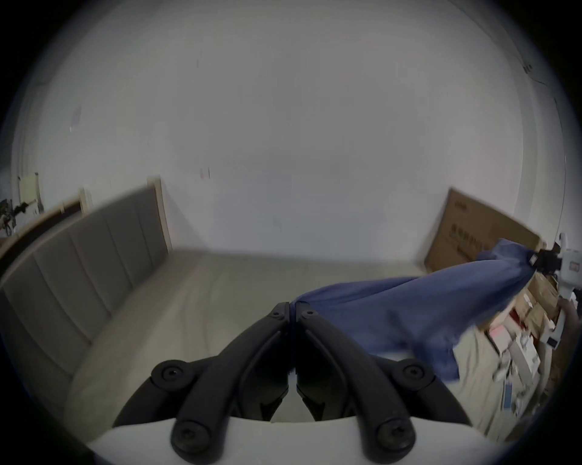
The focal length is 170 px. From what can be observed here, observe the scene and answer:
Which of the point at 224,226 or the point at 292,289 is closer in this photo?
the point at 292,289

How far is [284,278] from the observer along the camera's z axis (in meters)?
0.669

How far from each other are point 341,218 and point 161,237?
34.71 inches

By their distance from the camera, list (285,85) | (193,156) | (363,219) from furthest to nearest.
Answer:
(363,219) > (193,156) > (285,85)

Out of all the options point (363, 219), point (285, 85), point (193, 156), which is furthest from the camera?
point (363, 219)

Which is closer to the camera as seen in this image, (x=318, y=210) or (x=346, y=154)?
(x=346, y=154)

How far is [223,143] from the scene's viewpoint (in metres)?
0.602

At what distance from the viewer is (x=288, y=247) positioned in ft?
2.659

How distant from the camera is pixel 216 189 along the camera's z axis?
2.247 ft

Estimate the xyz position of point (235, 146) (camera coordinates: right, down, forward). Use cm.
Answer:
(-22.4, -34.7, 60.9)

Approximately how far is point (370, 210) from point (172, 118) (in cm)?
99.7

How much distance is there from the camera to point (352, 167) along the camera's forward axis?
65.0cm

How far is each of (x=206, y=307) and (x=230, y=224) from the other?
392 millimetres

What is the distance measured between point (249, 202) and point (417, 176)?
2.627 feet

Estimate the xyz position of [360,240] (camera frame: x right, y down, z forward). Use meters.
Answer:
(0.338, 0.034, 0.800)

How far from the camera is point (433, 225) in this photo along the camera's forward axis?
77.0 cm

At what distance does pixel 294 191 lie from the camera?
27.42 inches

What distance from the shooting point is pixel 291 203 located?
2.358ft

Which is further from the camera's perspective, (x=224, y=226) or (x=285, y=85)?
(x=224, y=226)

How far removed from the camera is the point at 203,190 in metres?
0.684

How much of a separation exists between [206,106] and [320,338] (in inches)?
32.06

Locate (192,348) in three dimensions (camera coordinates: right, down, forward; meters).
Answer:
(-0.264, 0.309, 0.344)

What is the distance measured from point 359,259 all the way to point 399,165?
0.505 meters
